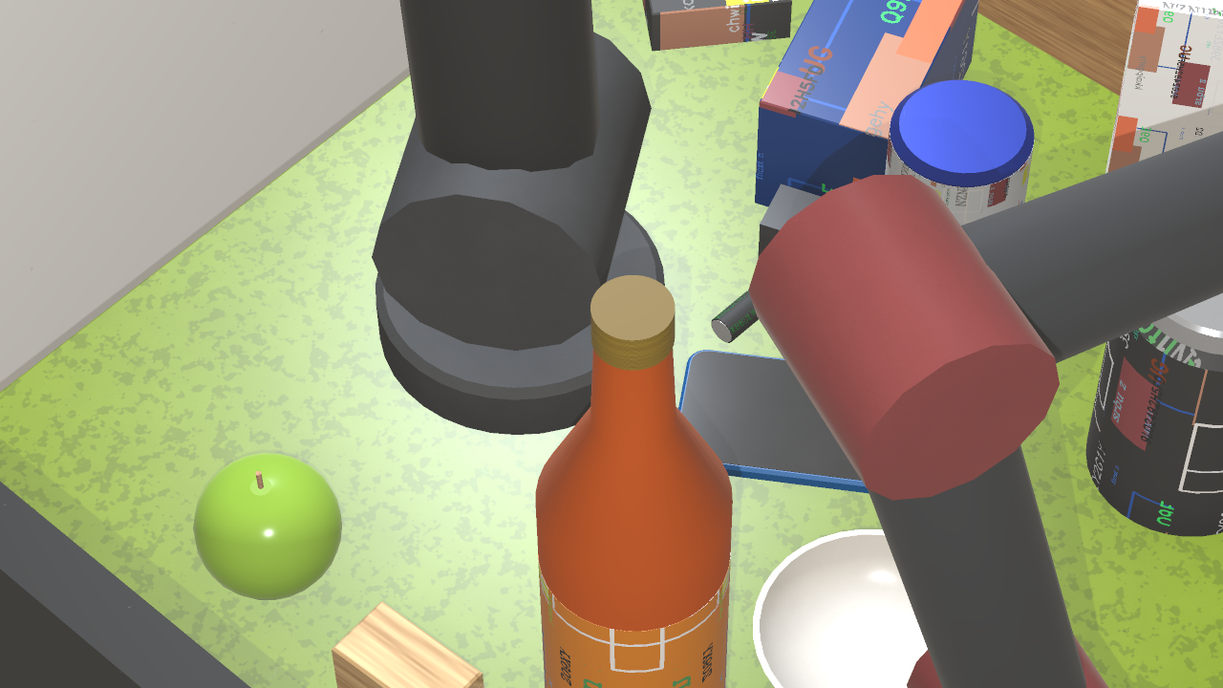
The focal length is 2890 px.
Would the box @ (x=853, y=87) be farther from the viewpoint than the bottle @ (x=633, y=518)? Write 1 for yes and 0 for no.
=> 1
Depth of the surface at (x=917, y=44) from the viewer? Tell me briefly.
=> Maybe 5 feet.
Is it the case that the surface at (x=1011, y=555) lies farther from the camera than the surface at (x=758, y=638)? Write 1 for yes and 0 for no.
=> 0
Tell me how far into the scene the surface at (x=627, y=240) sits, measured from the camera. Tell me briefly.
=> Looks like 5 feet.
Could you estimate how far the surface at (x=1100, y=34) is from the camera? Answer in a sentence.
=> It's about 8 feet away.
